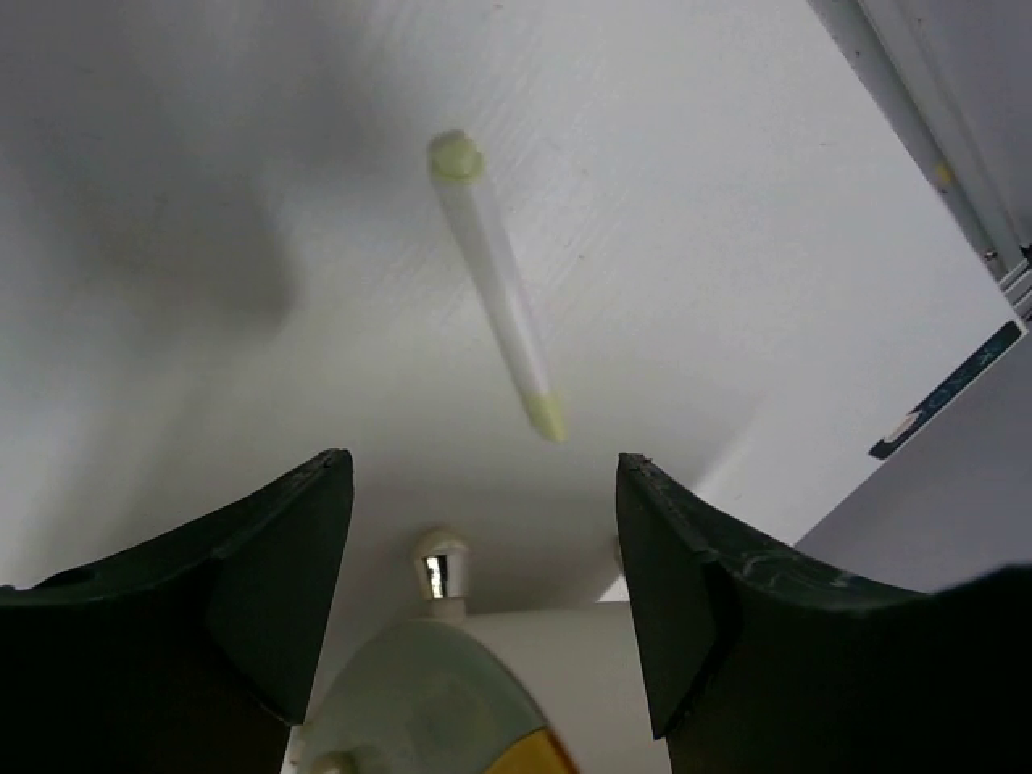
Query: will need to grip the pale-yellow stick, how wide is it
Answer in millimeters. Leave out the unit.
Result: 14
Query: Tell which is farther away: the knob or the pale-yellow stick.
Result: knob
